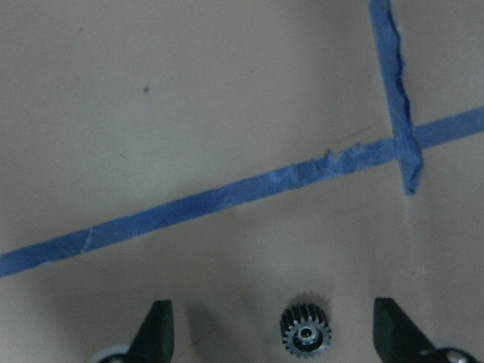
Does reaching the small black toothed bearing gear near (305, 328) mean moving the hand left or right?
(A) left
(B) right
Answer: (B) right
